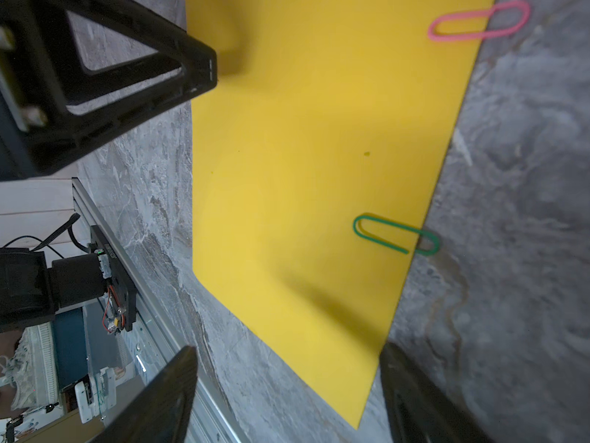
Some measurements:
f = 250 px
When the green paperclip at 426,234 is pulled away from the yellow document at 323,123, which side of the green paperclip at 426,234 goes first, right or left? right
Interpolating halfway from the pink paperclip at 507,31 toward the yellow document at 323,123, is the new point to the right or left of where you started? left
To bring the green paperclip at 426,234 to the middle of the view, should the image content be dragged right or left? left
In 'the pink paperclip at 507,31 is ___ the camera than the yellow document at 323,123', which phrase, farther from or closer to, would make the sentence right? closer to
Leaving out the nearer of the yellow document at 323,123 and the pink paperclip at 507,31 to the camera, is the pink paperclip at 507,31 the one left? no
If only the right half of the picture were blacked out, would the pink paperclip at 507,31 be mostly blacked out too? yes
